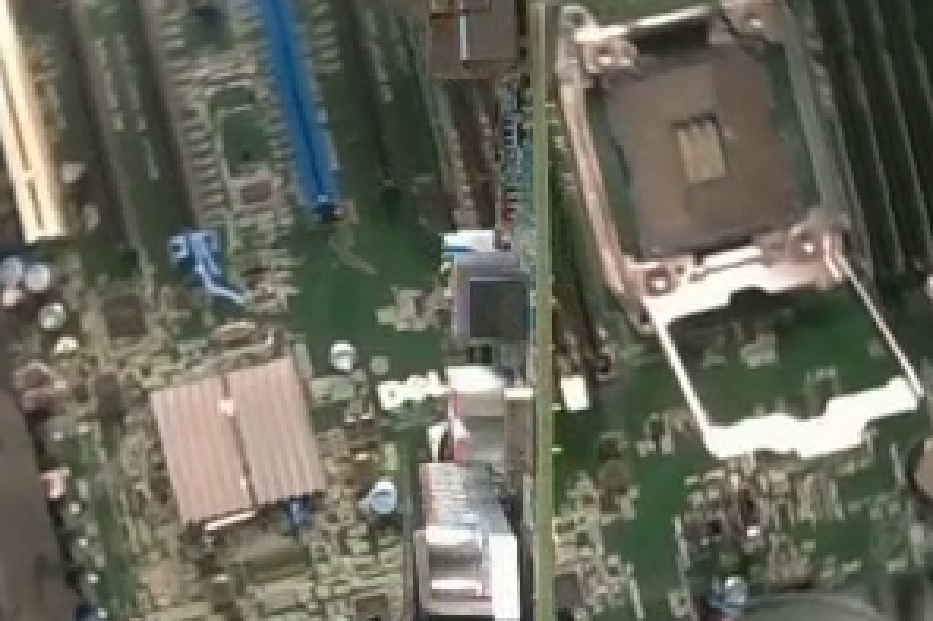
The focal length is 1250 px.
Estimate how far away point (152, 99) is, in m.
0.38
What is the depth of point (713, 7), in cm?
37.7
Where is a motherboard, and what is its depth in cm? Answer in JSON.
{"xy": [206, 162], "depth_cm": 37.7}
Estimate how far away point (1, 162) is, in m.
0.38
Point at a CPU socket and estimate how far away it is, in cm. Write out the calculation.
Position in the image: (710, 174)
Opposite edges: (600, 262), (843, 184)
Apparent size = √((843 − 600)² + (262 − 184)²) = 255 px
Physical size ≈ 7.9 cm
Depth = focal length × physical size / apparent size = 1250 × 7.9 / 255 = 38.7 cm
